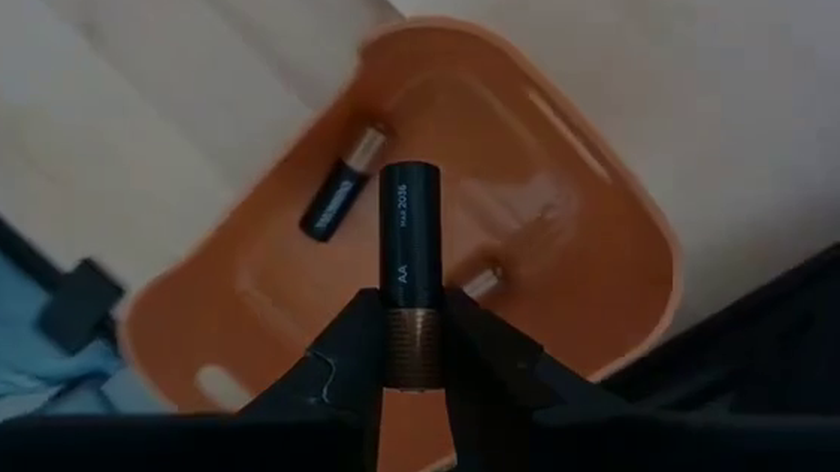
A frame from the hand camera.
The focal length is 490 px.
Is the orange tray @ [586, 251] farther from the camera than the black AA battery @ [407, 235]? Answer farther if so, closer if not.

farther

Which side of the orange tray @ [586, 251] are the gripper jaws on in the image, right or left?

left

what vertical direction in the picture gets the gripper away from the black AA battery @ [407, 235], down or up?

down

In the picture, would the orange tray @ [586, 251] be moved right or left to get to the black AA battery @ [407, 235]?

left

